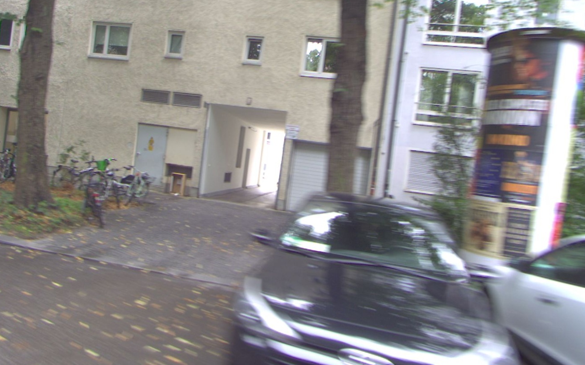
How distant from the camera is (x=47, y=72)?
832cm

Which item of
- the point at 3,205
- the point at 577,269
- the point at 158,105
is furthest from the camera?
the point at 158,105

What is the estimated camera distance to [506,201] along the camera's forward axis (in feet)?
23.9

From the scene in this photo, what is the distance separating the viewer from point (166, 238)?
857cm

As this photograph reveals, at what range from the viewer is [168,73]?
1652cm

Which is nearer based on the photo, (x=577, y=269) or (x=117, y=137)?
(x=577, y=269)

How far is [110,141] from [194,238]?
9.78 m

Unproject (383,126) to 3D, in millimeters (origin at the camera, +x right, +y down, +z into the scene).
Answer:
(3088, -1853, 15578)

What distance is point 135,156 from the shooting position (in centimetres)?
1675

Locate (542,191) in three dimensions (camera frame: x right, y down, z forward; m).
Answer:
(3.76, 0.12, 7.13)

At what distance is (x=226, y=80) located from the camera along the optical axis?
16.3 metres

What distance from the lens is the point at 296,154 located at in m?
16.5

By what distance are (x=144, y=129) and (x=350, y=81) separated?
37.7ft

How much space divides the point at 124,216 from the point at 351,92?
5987 millimetres

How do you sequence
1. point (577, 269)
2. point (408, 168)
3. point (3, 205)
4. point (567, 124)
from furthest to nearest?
point (408, 168) > point (3, 205) > point (567, 124) > point (577, 269)

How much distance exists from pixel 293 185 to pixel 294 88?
3396 mm

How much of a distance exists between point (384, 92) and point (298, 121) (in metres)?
3.09

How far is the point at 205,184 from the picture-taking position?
16.9m

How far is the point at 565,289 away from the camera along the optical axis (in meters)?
4.00

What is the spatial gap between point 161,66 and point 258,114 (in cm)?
428

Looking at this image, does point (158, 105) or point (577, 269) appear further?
point (158, 105)

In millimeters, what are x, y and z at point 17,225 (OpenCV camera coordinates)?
(-4816, 728, 7351)
